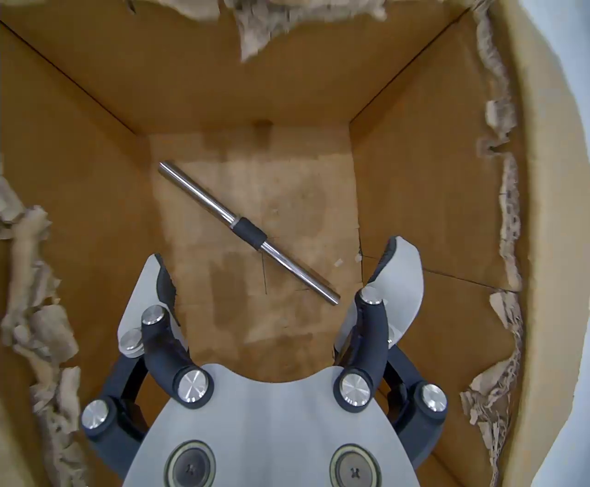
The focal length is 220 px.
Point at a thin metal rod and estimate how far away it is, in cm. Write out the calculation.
Pixel: (168, 169)
Opposite edges: (160, 163), (235, 221)
Apparent size = √((235 − 160)² + (221 − 163)²) = 95 px
Actual size ≈ 8.7 cm
Distance = focal length × actual size / apparent size = 220 × 8.7 / 95 = 20.1 cm
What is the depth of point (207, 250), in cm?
23.1
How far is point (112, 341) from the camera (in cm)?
15.0
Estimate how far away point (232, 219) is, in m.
0.215
